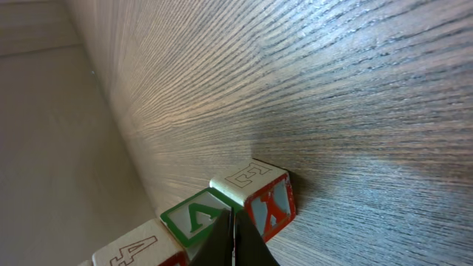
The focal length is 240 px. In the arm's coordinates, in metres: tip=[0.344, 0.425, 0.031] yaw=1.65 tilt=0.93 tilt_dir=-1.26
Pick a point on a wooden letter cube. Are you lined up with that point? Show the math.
Wooden letter cube: at (253, 183)
Going straight down, the gripper lands at: (300, 176)
Gap right in the image ≈ -0.012 m
Gap up in the image ≈ -0.003 m
Image right, in the arm's axes = (cos(yaw), sin(yaw)) = (cos(1.65), sin(1.65)) = (-0.079, 0.997)
Image up, in the arm's axes = (-sin(yaw), cos(yaw)) = (-0.997, -0.079)
Move = gap right × image right + gap up × image up = -0.012 × (-0.079, 0.997) + (-0.003) × (-0.997, -0.079) = (0.004, -0.012) m
Target = tip + move = (0.344, 0.425) + (0.004, -0.012) = (0.348, 0.413) m
Length of the move = √(0.004² + (-0.012)²) = 0.013 m
Lined up (within 0.02 m)? 0.013 < 0.02, so yes
